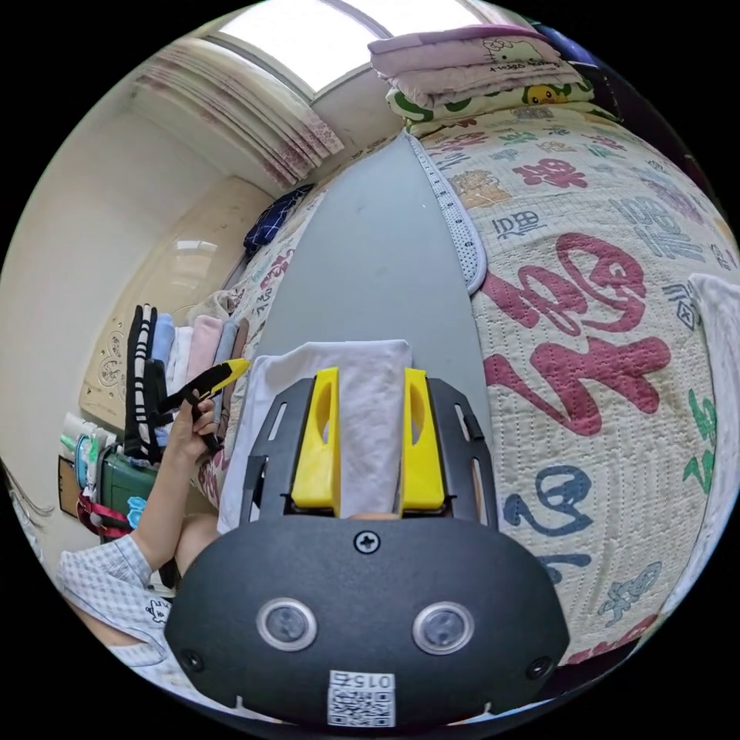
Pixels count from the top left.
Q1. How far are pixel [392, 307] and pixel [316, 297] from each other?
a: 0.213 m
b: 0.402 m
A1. a

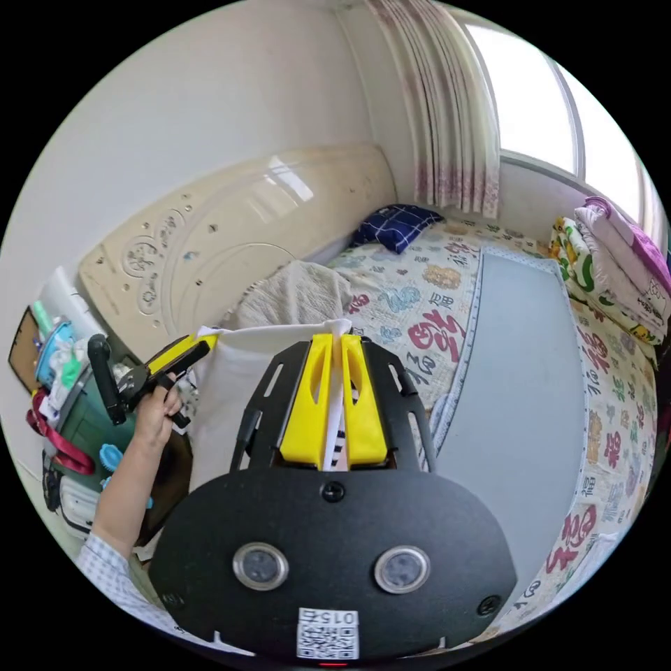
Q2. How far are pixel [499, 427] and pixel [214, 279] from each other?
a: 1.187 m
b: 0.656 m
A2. a

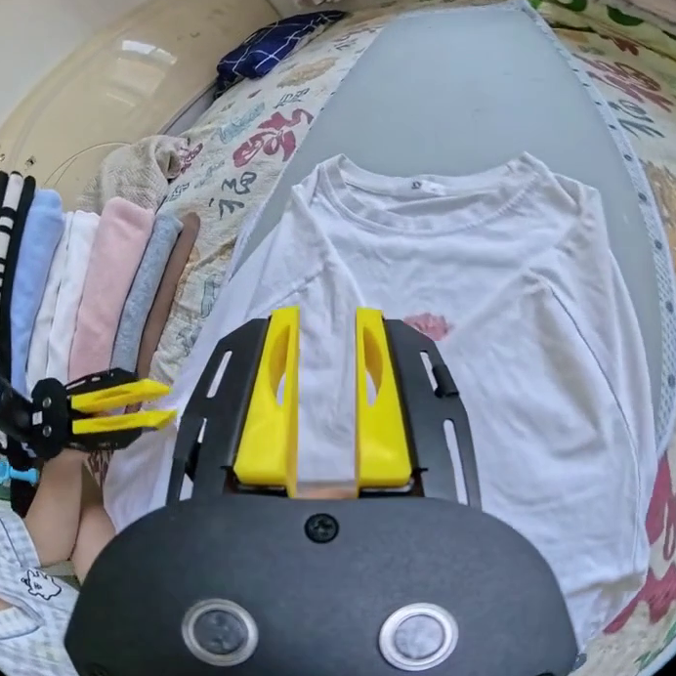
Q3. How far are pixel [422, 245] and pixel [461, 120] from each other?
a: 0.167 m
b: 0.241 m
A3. b

